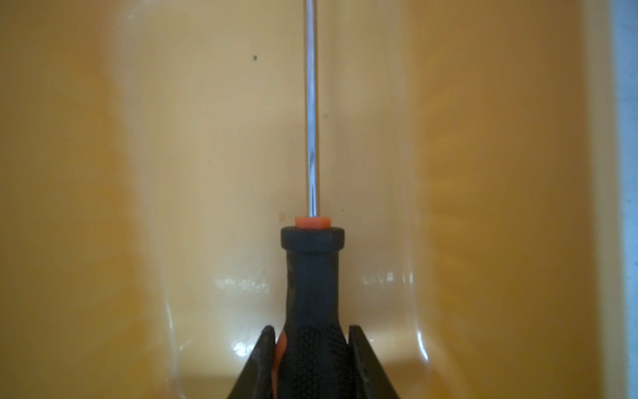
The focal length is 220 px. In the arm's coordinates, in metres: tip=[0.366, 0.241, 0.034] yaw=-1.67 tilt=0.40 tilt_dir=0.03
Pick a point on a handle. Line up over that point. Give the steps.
Handle: at (312, 276)
Spot straight below the gripper: (312, 331)
Gap right in the picture ≈ 0.000 m
Gap up in the picture ≈ 0.026 m
Picture right, in the arm's axes = (cos(yaw), sin(yaw)) = (cos(-1.67), sin(-1.67)) = (-0.099, -0.995)
Picture up, in the arm's axes = (-sin(yaw), cos(yaw)) = (0.995, -0.099)
Move = gap right × picture right + gap up × picture up = 0.000 × (-0.099, -0.995) + 0.026 × (0.995, -0.099) = (0.026, -0.003) m
Target = tip + move = (0.366, 0.241) + (0.026, -0.003) = (0.392, 0.238) m
Distance to move = √(0.026² + (-0.003)²) = 0.026 m
Lined up before moving (within 0.02 m)? 0.026 ≥ 0.02, so no
